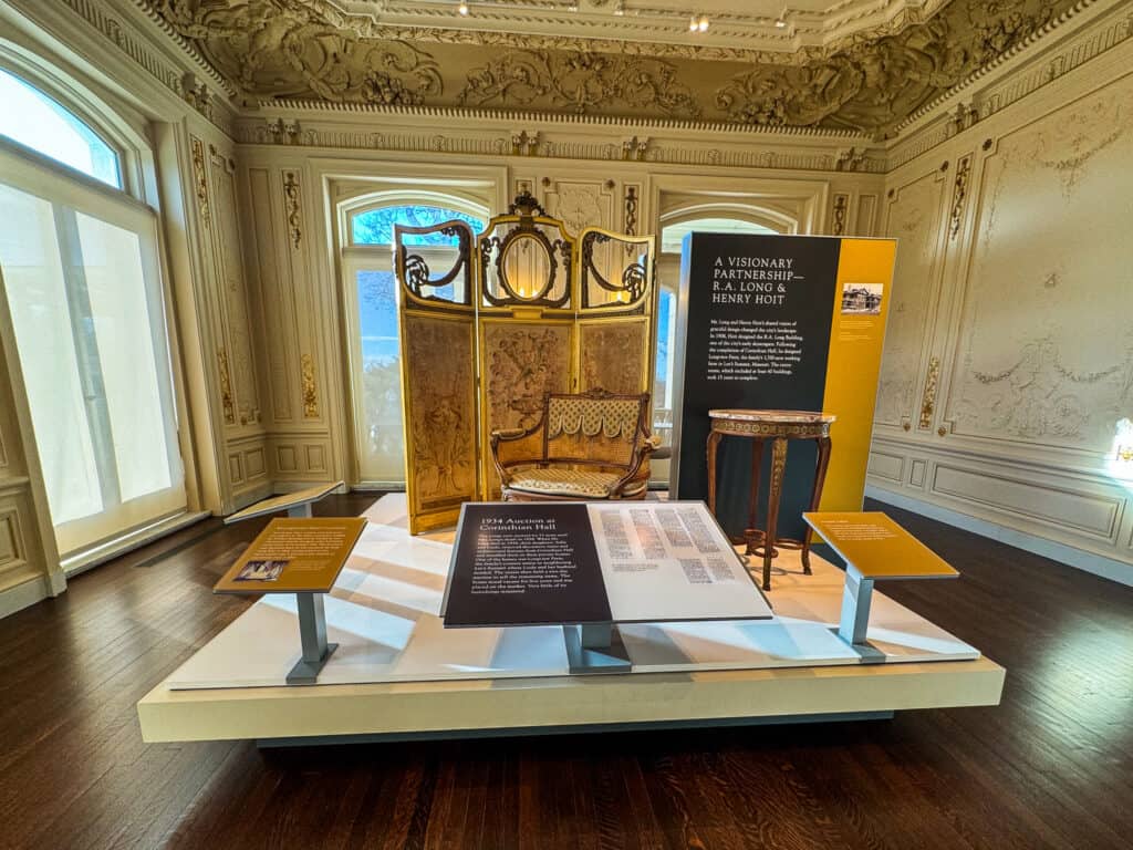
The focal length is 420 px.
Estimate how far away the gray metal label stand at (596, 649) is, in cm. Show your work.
Edges: (565, 650), (626, 650)
True size ≈ 24.6 cm
Apparent size = 626 − 565 = 61 px
Distance from the camera = focal length × true size / apparent size = 420 × 24.6 / 61 = 169.4 cm
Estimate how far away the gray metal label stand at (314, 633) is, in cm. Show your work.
Edges: (319, 593), (309, 684)
True size ≈ 35.0 cm
Apparent size = √((319 − 309)² + (684 − 593)²) = 92 px
Distance from the camera = focal length × true size / apparent size = 420 × 35.0 / 92 = 159.8 cm
